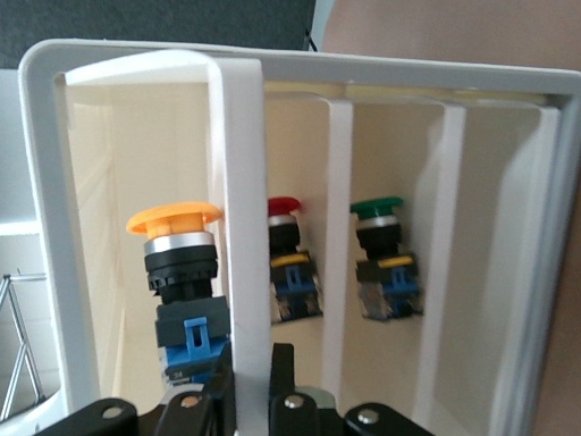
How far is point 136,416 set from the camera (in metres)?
0.111

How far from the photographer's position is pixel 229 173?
0.410 ft

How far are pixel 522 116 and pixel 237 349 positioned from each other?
0.737 feet

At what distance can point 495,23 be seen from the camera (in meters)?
0.327

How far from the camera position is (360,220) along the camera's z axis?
0.291 meters

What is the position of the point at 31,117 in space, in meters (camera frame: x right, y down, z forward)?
(-0.101, -0.039, 0.169)

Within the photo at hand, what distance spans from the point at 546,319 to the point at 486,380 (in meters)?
0.065

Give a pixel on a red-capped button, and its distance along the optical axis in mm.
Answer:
(284, 260), 268 mm

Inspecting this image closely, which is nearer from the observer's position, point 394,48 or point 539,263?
point 539,263

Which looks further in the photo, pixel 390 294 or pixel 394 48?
pixel 394 48

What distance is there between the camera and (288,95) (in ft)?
0.676

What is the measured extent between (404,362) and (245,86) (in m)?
0.229

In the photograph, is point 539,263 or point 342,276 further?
point 539,263

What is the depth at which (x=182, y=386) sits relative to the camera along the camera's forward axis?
0.517 ft

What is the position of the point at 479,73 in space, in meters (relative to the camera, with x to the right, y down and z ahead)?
(0.097, -0.074, 0.226)

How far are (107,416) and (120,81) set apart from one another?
12.7 centimetres

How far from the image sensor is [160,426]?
10.1cm

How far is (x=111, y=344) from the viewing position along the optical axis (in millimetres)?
259
